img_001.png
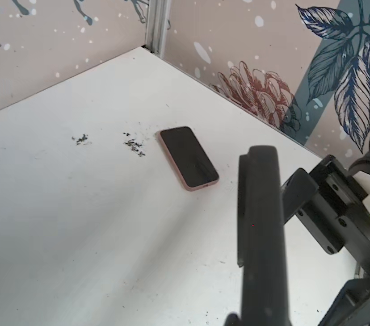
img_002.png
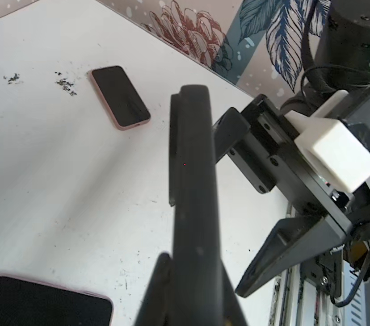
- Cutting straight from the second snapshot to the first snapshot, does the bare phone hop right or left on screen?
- right
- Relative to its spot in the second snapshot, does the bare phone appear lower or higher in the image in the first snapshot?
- lower
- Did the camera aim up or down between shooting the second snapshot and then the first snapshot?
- up
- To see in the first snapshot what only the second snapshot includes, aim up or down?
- down
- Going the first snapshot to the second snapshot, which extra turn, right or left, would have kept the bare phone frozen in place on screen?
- left
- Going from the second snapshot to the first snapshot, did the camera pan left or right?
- left
